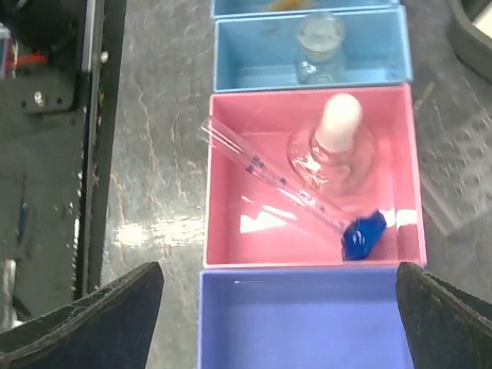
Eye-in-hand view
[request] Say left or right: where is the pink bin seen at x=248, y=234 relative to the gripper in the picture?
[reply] Left.
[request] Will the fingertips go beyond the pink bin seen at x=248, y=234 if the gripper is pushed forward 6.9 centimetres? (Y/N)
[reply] N.
